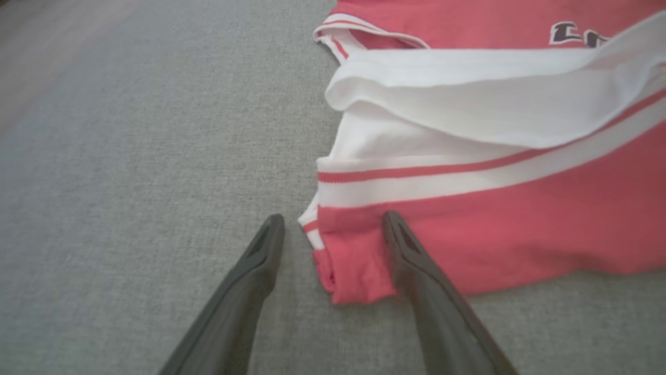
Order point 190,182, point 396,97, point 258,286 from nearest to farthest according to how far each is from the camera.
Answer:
point 258,286
point 396,97
point 190,182

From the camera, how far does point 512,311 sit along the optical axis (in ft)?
0.29

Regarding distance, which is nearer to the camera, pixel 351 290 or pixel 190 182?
pixel 351 290

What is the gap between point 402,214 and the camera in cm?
10.0

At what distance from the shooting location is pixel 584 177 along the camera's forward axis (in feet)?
0.31

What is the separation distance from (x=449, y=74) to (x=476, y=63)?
14 mm

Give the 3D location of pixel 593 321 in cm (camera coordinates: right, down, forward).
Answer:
(9.4, 4.4, 8.6)

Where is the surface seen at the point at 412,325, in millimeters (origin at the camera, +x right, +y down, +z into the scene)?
(28, 44, 88)

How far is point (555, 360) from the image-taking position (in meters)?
0.08

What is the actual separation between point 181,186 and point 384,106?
9.7cm

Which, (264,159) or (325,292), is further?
(264,159)

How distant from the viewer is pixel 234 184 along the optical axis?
0.12 meters

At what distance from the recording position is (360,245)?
9.6 cm

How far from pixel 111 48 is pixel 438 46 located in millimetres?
253

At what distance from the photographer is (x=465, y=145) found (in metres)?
0.10

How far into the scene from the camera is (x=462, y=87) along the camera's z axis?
0.09 m

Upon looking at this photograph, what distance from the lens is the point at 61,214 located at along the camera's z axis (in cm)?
11.5

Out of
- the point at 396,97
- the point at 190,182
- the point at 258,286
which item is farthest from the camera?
the point at 190,182

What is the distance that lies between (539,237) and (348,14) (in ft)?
0.55

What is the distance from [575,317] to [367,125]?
0.10 metres

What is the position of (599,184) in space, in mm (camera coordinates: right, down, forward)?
(104, -5, 95)

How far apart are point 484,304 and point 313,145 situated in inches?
3.81

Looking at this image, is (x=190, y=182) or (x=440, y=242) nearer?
(x=440, y=242)
